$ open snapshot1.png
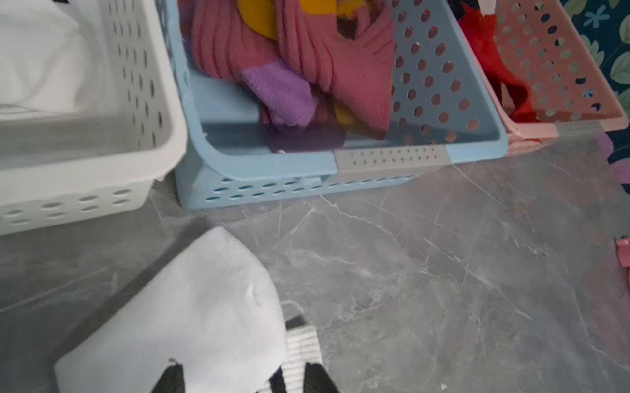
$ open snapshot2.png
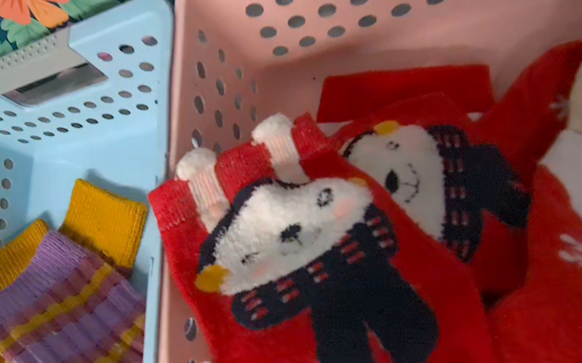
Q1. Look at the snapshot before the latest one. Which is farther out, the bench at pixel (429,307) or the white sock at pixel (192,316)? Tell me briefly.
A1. I'd go with the bench.

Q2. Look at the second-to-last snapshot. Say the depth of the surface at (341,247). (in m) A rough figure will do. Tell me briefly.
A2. It's about 0.25 m away.

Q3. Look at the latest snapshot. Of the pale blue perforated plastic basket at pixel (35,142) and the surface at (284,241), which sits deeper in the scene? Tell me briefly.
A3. That would be the pale blue perforated plastic basket at pixel (35,142).

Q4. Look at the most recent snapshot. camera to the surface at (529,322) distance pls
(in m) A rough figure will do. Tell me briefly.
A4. That's 0.14 m.

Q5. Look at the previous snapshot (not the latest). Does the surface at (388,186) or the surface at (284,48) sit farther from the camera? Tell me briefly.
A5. The surface at (388,186) is the farther one.

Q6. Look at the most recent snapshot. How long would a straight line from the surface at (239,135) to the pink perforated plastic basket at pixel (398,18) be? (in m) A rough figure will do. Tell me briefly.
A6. Roughly 0.09 m in a straight line.

